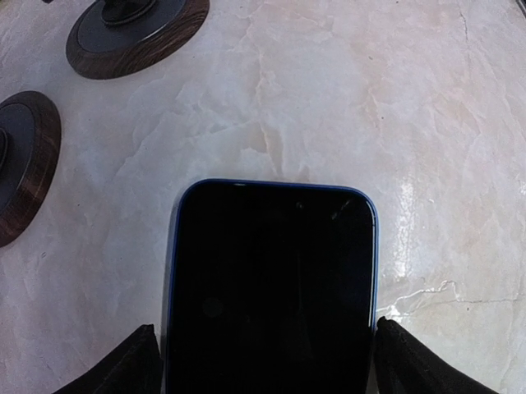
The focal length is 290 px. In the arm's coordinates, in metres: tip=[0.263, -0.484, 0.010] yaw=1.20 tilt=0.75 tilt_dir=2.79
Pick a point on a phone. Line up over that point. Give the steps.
Phone: pixel (273, 290)
Spot straight below the gripper: (267, 341)
Gap right in the picture ≈ 0.003 m
Gap up in the picture ≈ 0.018 m
Picture right, in the arm's axes = (cos(yaw), sin(yaw)) = (cos(1.20), sin(1.20)) = (0.362, 0.932)
Picture up, in the arm's axes = (-sin(yaw), cos(yaw)) = (-0.932, 0.362)
Move = gap right × picture right + gap up × picture up = 0.003 × (0.362, 0.932) + 0.018 × (-0.932, 0.362) = (-0.016, 0.009) m
Target = tip + move = (0.263, -0.484) + (-0.016, 0.009) = (0.247, -0.475) m
Distance to move = √((-0.016)² + 0.009²) = 0.018 m
Already lined up (within 0.02 m)? 0.018 < 0.02, so yes
